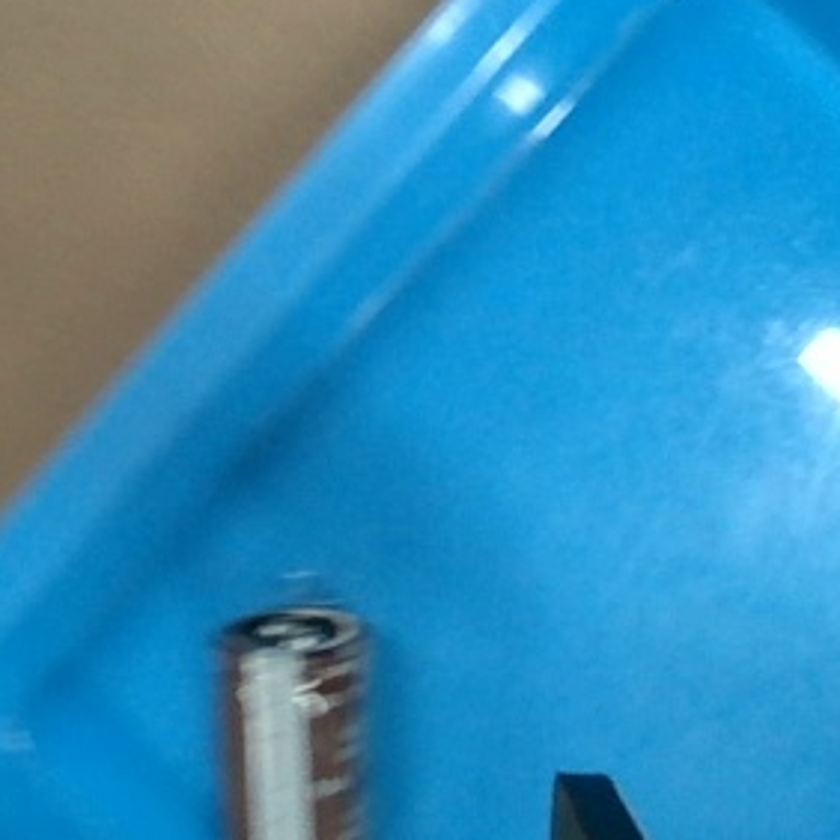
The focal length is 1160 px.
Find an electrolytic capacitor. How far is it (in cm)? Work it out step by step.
Location: (299, 781)
Edges: (227, 784), (358, 784)
Size in pixels = 358 - 227 = 131 px
Real size ≈ 2.5 cm
Depth = focal length · real size / size in pixels = 1160 · 2.5 / 131 = 22.1 cm
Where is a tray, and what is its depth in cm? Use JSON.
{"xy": [752, 418], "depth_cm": 21.7}
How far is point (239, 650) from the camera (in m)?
0.22
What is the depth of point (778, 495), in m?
0.22
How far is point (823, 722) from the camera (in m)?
0.22
